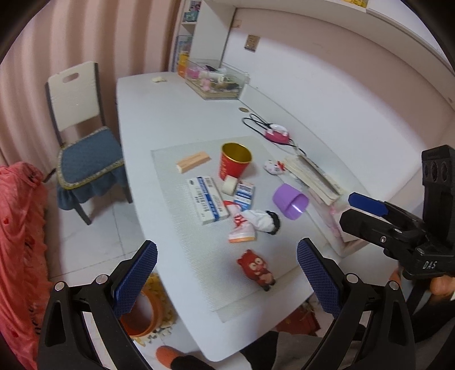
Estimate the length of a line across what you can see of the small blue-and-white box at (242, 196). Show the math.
Real span: about 4.2 cm
Opposite edges: (234, 195), (253, 198)
Apparent span = sqrt((253 - 234)^2 + (198 - 195)^2) = 19 px
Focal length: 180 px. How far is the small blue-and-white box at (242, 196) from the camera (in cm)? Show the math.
Distance from the camera = focal length * real span / apparent span = 180 * 4.2 / 19 = 39.8 cm
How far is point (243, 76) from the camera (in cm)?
68.8
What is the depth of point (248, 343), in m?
0.22
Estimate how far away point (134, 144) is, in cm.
44.1
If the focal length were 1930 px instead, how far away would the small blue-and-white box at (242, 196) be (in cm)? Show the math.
Distance from the camera = focal length * real span / apparent span = 1930 * 4.2 / 19 = 426.6 cm
